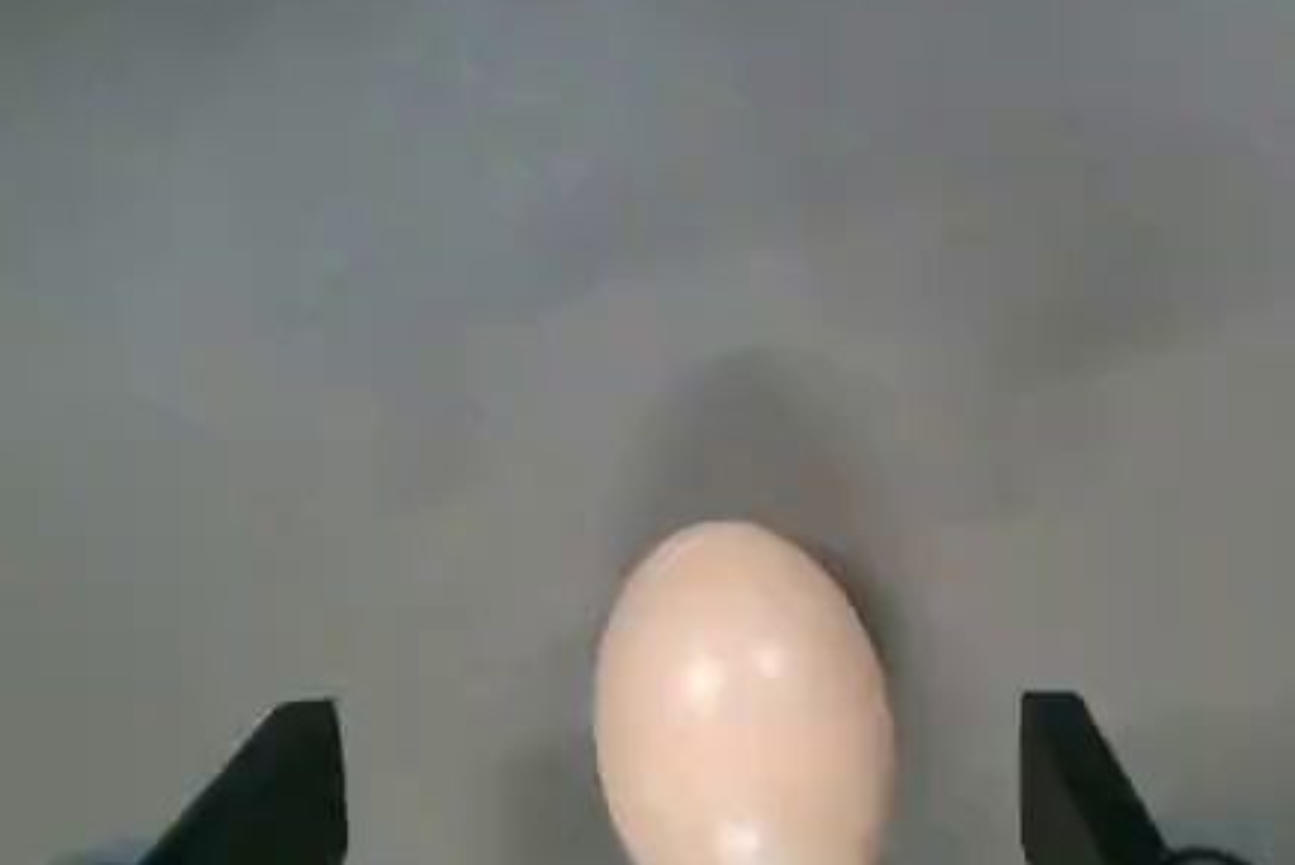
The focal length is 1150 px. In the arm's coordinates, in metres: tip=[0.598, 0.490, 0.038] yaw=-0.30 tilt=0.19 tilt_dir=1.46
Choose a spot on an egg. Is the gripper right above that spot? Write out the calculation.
Egg: at (741, 700)
Going straight down, the gripper lands at: (692, 705)
Offset right in the image: about 0.007 m
Offset up in the image: about 0.004 m
Image right, in the arm's axes = (cos(yaw), sin(yaw)) = (cos(-0.30), sin(-0.30)) = (0.955, -0.296)
Image up, in the arm's axes = (-sin(yaw), cos(yaw)) = (0.296, 0.955)
Move = offset right * image right + offset up * image up = 0.007 * (0.955, -0.296) + 0.004 * (0.296, 0.955) = (0.008, 0.002) m
Target = tip + move = (0.598, 0.490) + (0.008, 0.002) = (0.606, 0.492) m
Length of the move = sqrt(0.008^2 + 0.002^2) = 0.008 m
Lined up (within 0.02 m)? 0.008 < 0.02, so yes
